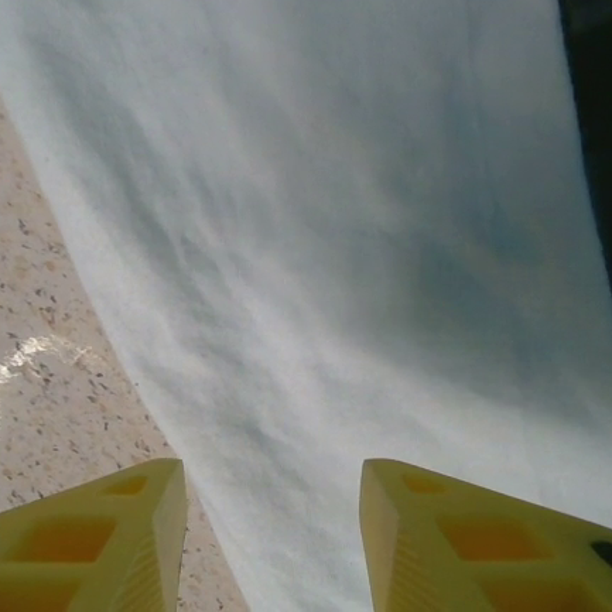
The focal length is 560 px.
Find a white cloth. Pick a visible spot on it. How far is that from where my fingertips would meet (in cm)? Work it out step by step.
Where the fingertips would meet: at (271, 484), depth ≈ 9.3 cm
White cloth: at (300, 142), depth ≈ 10.8 cm
Ahead = object depth - fingertip depth = 10.8 - 9.3 = 1.5 cm
Right of the fingertips ≈ 0.6 cm
Down from the fingertips ≈ -6.1 cm
Straight-line distance = sqrt(ahead^2 + right^2 + down^2) = sqrt(1.5^2 + 0.6^2 + (-6.1)^2) = 6.3 cm
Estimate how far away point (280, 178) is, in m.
0.11
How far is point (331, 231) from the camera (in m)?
0.11
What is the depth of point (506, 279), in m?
0.11
